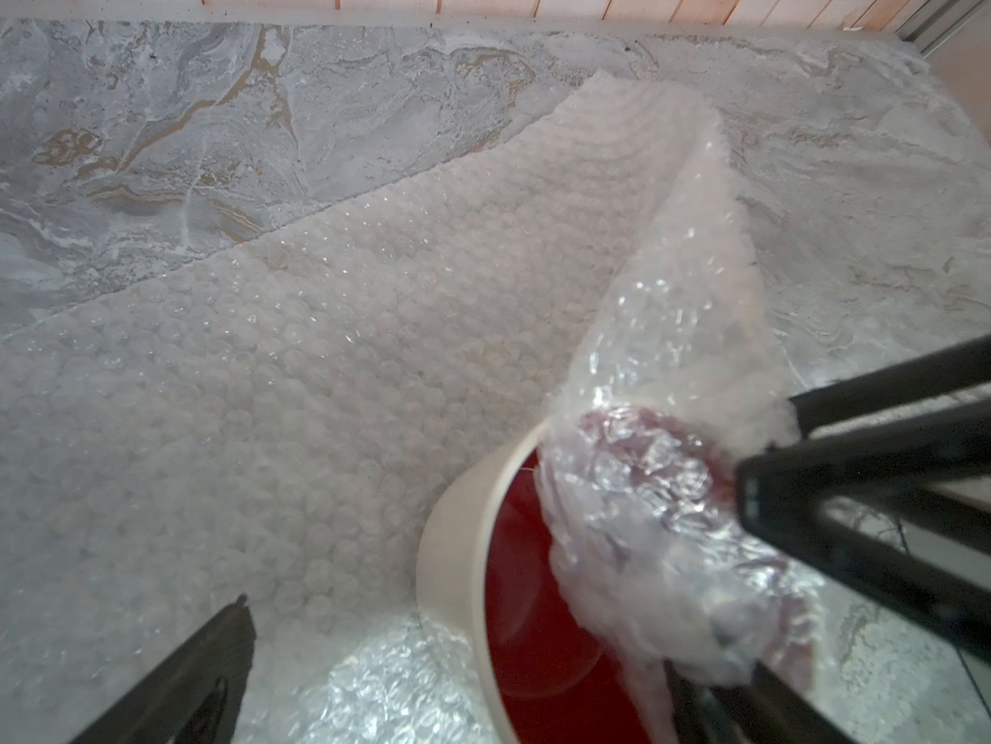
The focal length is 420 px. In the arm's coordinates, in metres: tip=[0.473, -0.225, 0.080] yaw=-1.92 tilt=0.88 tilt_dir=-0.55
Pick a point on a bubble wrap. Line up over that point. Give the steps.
Bubble wrap: pixel (223, 432)
Going straight down, the gripper lands at: (417, 595)
Offset right in the picture ≈ -0.073 m
Offset up in the picture ≈ 0.052 m
Picture right, in the arm's axes = (cos(yaw), sin(yaw)) = (cos(-1.92), sin(-1.92)) = (-0.342, -0.940)
Picture up, in the arm's axes = (-sin(yaw), cos(yaw)) = (0.940, -0.342)
Move = offset right × picture right + offset up × picture up = -0.073 × (-0.342, -0.940) + 0.052 × (0.940, -0.342) = (0.074, 0.051) m
Target = tip + move = (0.473, -0.225) + (0.074, 0.051) = (0.547, -0.174) m
Distance to move = √(0.074² + 0.051²) = 0.090 m
Lined up before moving (within 0.02 m)? 0.090 ≥ 0.02, so no
